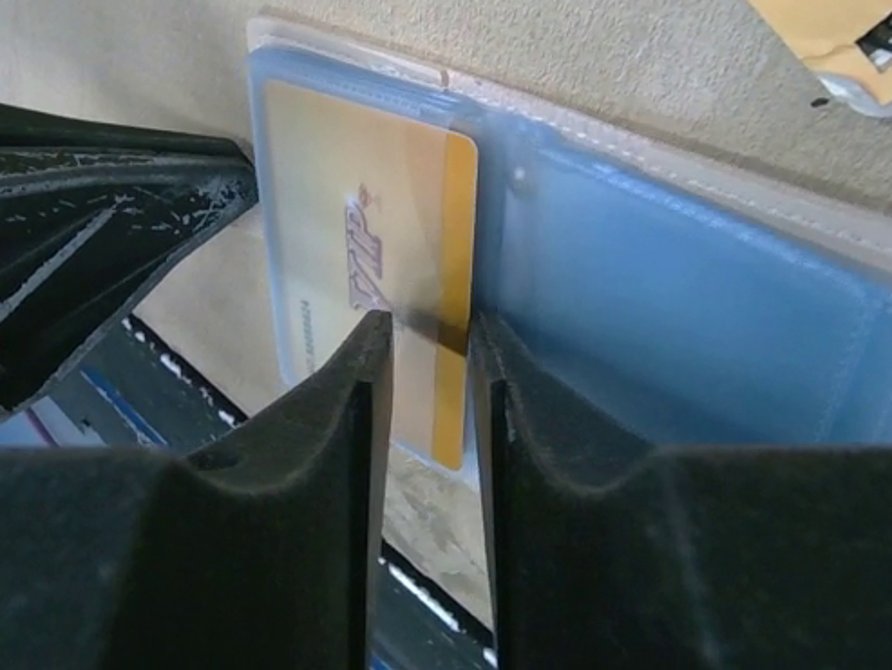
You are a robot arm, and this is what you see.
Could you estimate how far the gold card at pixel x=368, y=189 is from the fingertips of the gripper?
3.1 centimetres
